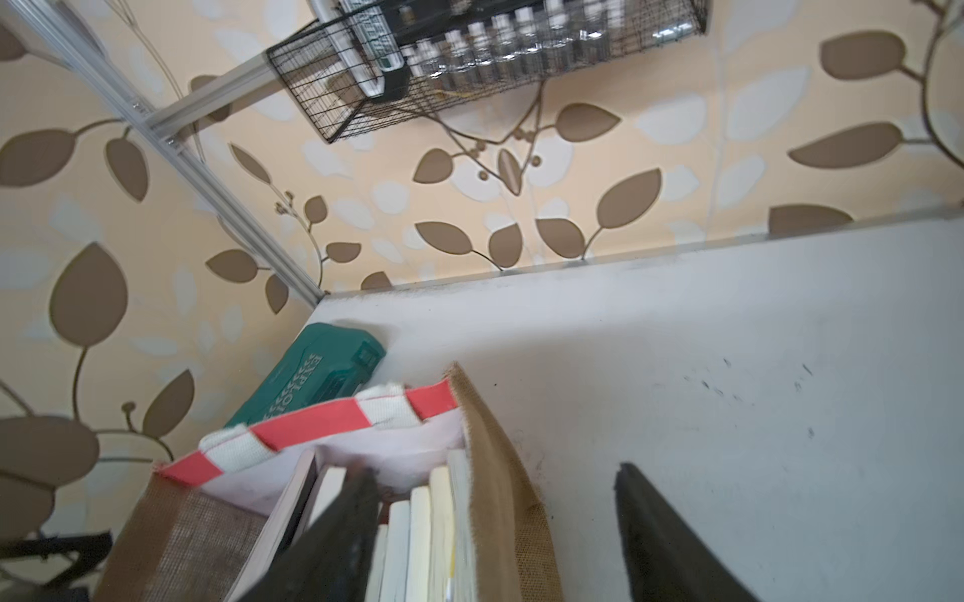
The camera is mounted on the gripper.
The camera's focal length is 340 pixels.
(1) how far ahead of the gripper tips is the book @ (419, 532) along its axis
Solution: It's 69 millimetres.
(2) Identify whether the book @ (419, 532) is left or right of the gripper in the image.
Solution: That's left.
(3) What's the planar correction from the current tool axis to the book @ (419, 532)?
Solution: It's 47 millimetres to the left and 139 millimetres down in the gripper's frame.
